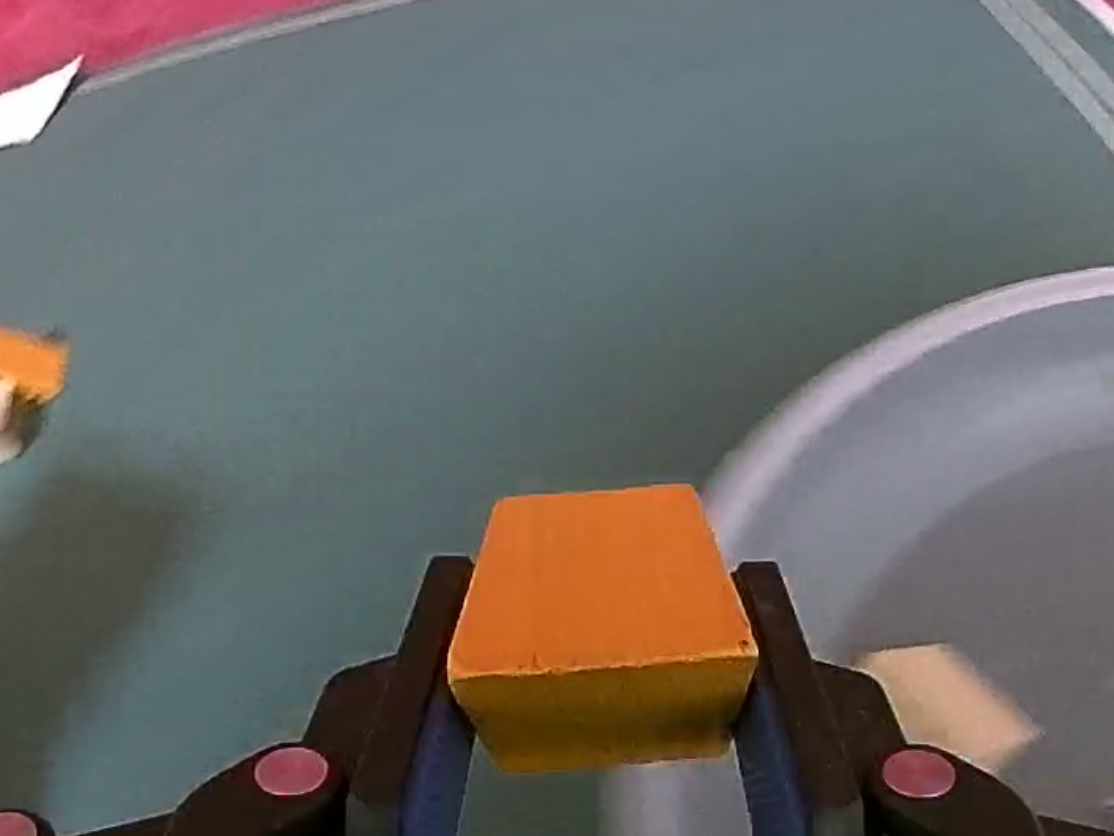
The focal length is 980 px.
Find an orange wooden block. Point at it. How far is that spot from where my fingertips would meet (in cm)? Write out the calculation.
Where the fingertips would meet: at (604, 598), depth ≈ 12.9 cm
Orange wooden block: at (607, 634), depth ≈ 9.6 cm
Ahead = object depth − fingertip depth = 9.6 − 12.9 = -3.3 cm
Right of the fingertips ≈ 0.0 cm
Down from the fingertips ≈ -0.6 cm
Distance = √(ahead² + right² + down²) = √((-3.3)² + 0.0² + (-0.6)²) = 3.4 cm
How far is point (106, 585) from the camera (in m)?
0.248
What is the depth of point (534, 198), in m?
0.361
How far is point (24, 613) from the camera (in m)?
0.243
